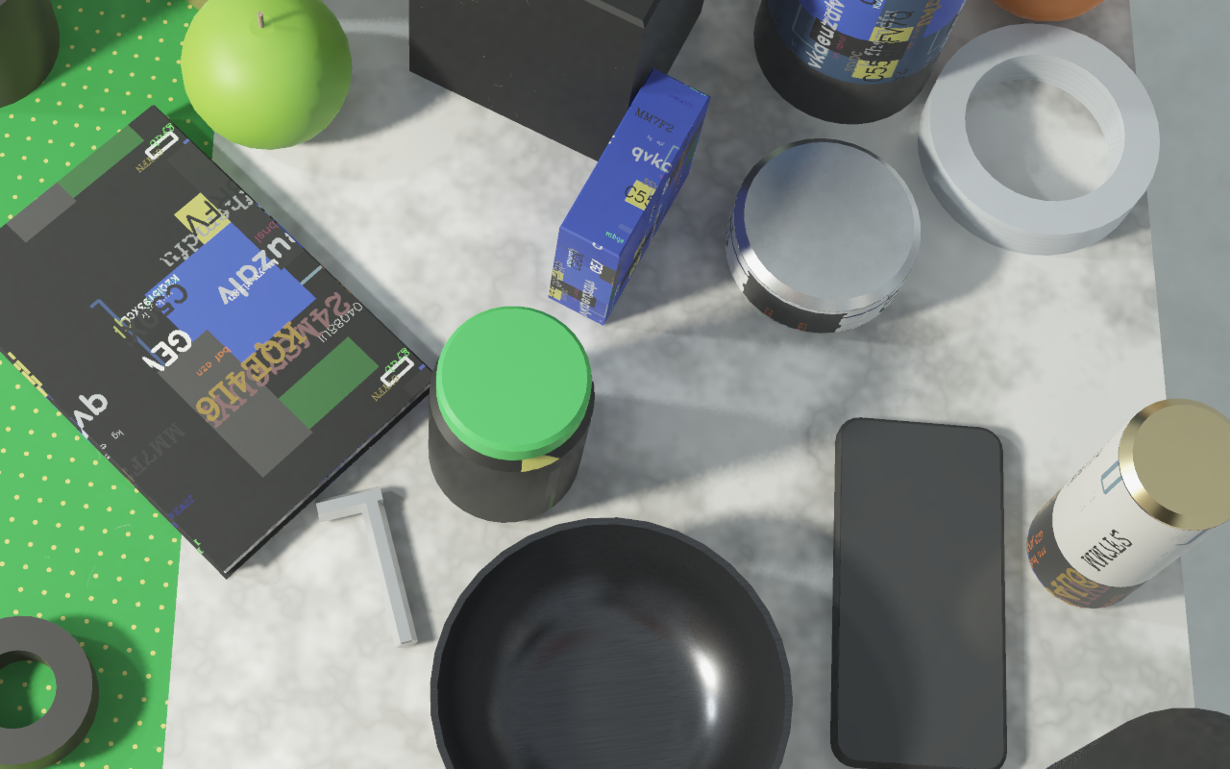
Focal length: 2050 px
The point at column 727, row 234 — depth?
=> roughly 36.6in
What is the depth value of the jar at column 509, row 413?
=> roughly 31.5in
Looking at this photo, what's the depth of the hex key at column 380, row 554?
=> roughly 34.2in
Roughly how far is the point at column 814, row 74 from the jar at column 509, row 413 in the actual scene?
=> roughly 9.6in
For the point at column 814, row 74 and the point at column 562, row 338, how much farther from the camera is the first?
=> roughly 4.9in
